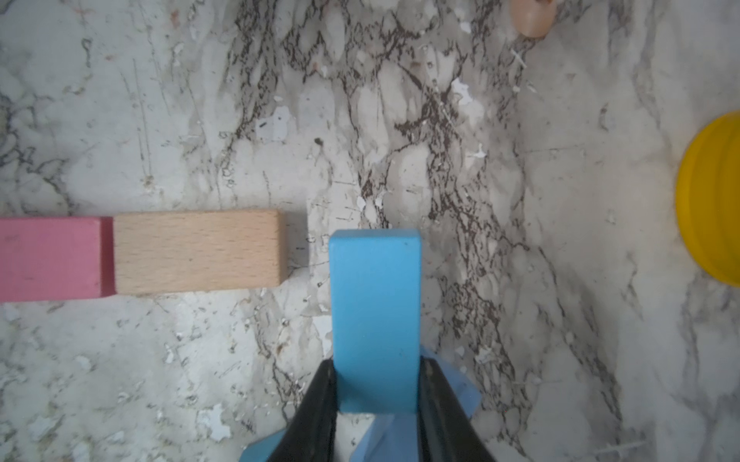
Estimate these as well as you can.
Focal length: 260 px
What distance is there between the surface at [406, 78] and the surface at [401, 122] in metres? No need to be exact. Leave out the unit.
0.02
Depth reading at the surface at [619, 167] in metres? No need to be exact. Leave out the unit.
0.14
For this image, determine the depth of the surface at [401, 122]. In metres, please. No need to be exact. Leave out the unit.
0.12
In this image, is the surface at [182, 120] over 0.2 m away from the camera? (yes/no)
No
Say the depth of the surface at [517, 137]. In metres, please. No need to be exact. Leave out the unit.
0.13
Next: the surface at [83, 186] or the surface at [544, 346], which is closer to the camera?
surface at [83, 186]
